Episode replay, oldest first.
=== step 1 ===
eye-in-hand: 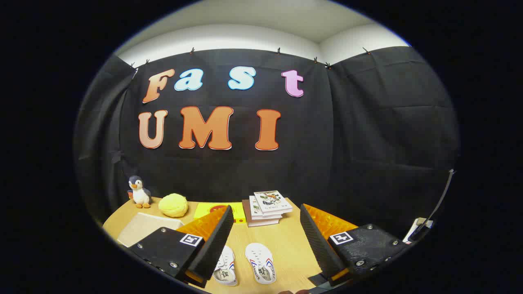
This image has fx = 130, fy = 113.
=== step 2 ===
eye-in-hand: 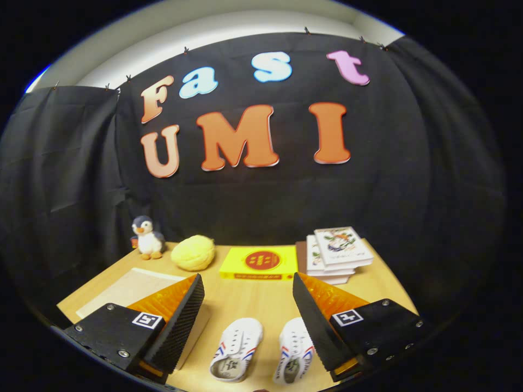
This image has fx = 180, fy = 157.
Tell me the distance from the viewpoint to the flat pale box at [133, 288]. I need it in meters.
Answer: 0.314m.
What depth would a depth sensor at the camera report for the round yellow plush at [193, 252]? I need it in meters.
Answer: 0.578m.
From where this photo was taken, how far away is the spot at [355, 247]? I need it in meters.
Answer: 0.524m.
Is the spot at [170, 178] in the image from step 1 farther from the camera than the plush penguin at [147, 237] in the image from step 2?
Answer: Yes.
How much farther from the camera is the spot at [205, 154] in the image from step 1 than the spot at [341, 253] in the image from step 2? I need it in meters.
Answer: 0.355m.
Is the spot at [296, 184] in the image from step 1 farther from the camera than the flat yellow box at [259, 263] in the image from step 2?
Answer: Yes.
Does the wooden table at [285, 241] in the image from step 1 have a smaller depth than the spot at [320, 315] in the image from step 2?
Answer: No.
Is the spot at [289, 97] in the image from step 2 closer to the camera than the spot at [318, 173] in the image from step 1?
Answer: Yes.
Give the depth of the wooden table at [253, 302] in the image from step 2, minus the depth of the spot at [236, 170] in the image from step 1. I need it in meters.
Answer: -0.484m.
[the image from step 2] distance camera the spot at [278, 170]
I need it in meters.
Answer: 0.815m.
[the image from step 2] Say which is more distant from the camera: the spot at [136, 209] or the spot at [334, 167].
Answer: The spot at [136, 209].
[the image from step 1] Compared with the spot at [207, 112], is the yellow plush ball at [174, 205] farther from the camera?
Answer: No.
